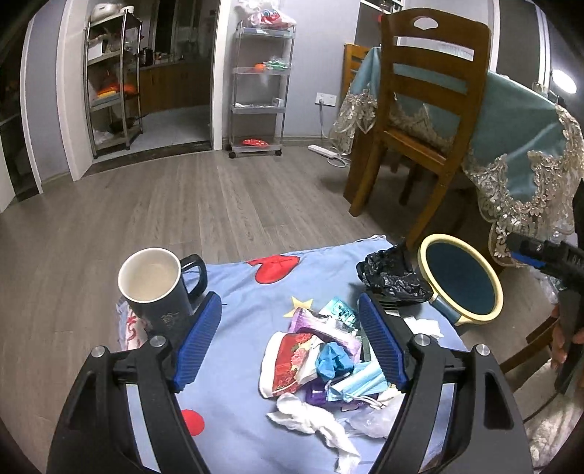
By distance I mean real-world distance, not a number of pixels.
the spot at pixel [434, 283] ↔ the spot at pixel [164, 187] distance: 1.186 m.
farthest of the spot at pixel [465, 161] and the spot at pixel [227, 192]: The spot at pixel [227, 192].
closer one (the spot at pixel [459, 122], the spot at pixel [434, 283]): The spot at pixel [434, 283].
viewer distance to the spot at pixel [475, 233]: 0.689 m.
distance from camera to the spot at pixel [243, 218]: 0.887 m.
the spot at pixel [164, 187] observed depth: 1.017 m.
estimated 3D distance, the spot at pixel [475, 233] to the spot at pixel [227, 192]: 1.107 m.
